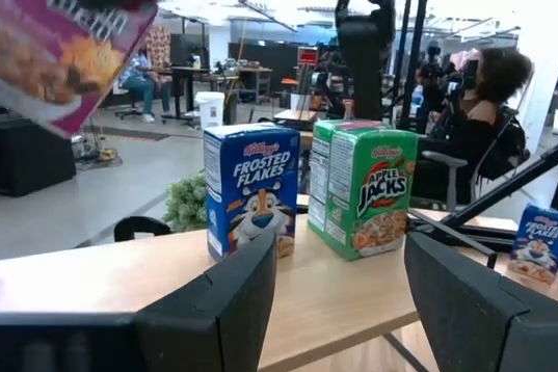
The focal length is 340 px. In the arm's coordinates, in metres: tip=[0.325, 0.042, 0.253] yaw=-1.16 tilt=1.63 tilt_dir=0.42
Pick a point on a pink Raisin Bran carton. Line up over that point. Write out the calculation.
Pink Raisin Bran carton: pixel (57, 47)
Where the gripper would land: below the image
Gap right in the image: about -0.190 m
Gap up in the image: about 0.144 m
Image right, in the arm's axes = (cos(yaw), sin(yaw)) = (cos(-1.16), sin(-1.16)) = (0.399, -0.917)
Image up, in the arm's axes = (-sin(yaw), cos(yaw)) = (0.917, 0.399)
Move = gap right * image right + gap up * image up = -0.190 * (0.399, -0.917) + 0.144 * (0.917, 0.399) = (0.056, 0.232) m
New position = tip + move = (0.325, 0.042) + (0.056, 0.232) = (0.381, 0.274) m
Distance to move = sqrt(0.056^2 + 0.232^2) = 0.239 m
Lined up before moving (within 0.02 m)? 0.239 >= 0.02, so no
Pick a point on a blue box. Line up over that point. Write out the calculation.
Blue box: pixel (251, 151)
Where the gripper would land: below the image
Gap right in the image: about -0.061 m
Gap up in the image: about 0.168 m
Image right, in the arm's axes = (cos(yaw), sin(yaw)) = (cos(-1.16), sin(-1.16)) = (0.399, -0.917)
Image up, in the arm's axes = (-sin(yaw), cos(yaw)) = (0.917, 0.399)
Move = gap right * image right + gap up * image up = -0.061 * (0.399, -0.917) + 0.168 * (0.917, 0.399) = (0.130, 0.123) m
New position = tip + move = (0.325, 0.042) + (0.130, 0.123) = (0.455, 0.165) m
Distance to move = sqrt(0.130^2 + 0.123^2) = 0.179 m
Lined up before moving (within 0.02 m)? 0.179 >= 0.02, so no
